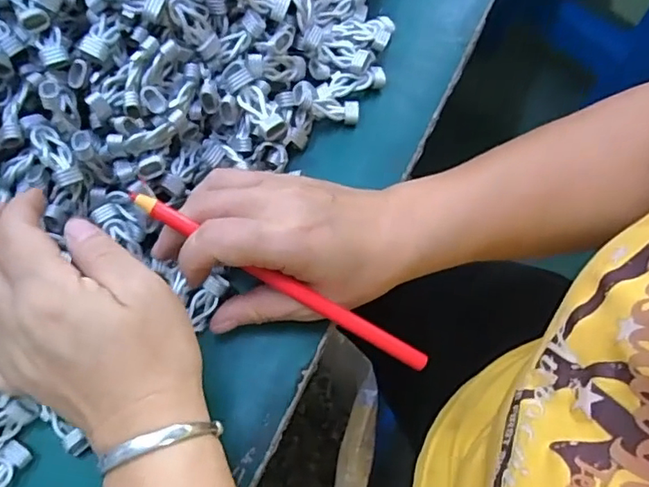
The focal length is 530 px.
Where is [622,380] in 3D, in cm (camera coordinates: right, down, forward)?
(11.2, 5.2, 20.7)

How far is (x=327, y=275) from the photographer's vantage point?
0.26 metres

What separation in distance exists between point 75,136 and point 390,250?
0.591ft

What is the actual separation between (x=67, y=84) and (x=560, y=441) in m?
0.31

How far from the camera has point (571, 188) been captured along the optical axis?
30.4 cm

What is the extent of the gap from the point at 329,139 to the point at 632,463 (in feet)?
0.79

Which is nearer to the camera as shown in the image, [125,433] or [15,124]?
[125,433]

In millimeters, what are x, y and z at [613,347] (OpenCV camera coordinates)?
(114, 42, 216)

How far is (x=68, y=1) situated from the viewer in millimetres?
296

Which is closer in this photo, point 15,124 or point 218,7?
point 15,124

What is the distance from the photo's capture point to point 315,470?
71.9 cm

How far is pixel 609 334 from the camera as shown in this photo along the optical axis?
22.1 cm

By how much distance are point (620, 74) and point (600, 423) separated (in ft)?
3.70

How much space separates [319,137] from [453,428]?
0.716 ft

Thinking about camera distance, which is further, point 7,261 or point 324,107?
point 324,107

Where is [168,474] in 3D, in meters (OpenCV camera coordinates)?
(-0.060, 0.090, 0.196)

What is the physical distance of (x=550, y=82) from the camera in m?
1.11

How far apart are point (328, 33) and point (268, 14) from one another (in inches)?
1.70

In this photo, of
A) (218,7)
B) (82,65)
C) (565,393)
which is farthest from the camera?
(218,7)

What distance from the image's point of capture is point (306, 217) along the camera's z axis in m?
0.25

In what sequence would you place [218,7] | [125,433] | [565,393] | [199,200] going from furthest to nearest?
1. [218,7]
2. [199,200]
3. [565,393]
4. [125,433]

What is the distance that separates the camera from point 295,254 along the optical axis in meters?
0.25

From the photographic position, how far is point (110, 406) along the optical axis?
0.20 meters
